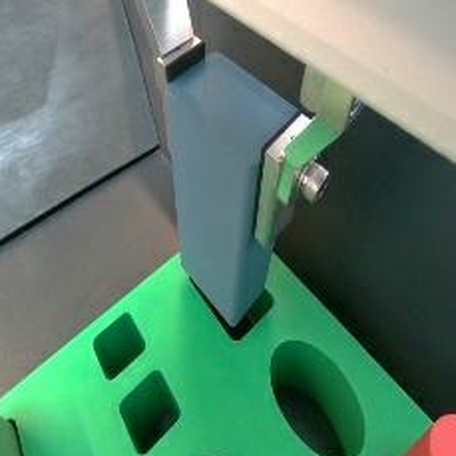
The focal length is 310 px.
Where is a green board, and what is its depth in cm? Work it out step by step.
Position in the image: (152, 397)
Opposite edges: (30, 375), (387, 375)
Apparent size = 387 - 30 = 357 px
Actual size ≈ 20.7 cm
Distance = focal length * actual size / apparent size = 310 * 20.7 / 357 = 18.0 cm
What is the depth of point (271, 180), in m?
0.115
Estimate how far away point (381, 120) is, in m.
0.166
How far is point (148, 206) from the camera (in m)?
0.330
